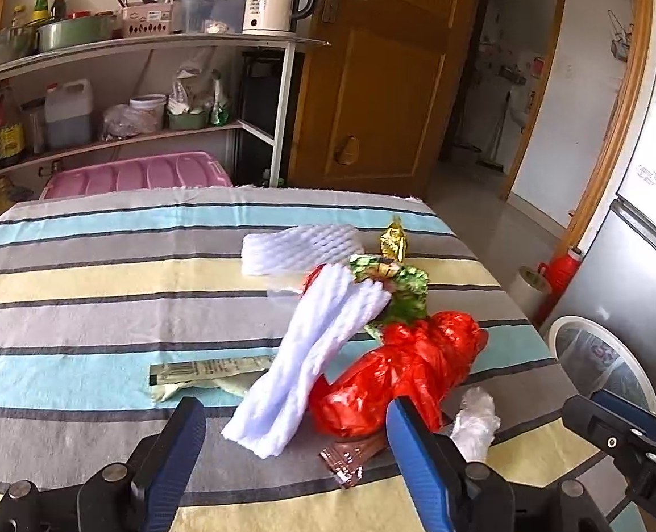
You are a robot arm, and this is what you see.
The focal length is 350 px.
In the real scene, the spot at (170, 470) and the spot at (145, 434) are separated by 11.0 centimetres, point to point.
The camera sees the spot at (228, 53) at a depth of 109.1 centimetres.
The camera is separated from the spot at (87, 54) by 61.4 centimetres.
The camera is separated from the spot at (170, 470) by 7.0 centimetres.
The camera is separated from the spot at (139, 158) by 95.6 centimetres.
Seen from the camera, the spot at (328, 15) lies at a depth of 90.2 centimetres.
